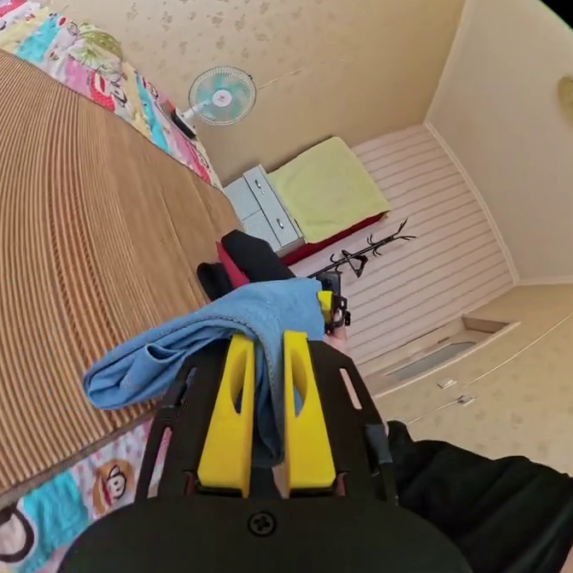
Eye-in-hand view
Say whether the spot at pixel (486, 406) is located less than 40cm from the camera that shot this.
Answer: No
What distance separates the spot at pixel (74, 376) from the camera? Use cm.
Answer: About 20cm from the camera.
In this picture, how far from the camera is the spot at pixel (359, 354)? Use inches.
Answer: Close to 107in.
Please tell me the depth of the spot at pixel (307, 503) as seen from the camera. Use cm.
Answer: Depth: 4cm.
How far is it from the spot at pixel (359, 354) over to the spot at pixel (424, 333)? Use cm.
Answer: Looks like 84cm.
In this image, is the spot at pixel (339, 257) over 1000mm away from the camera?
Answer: Yes
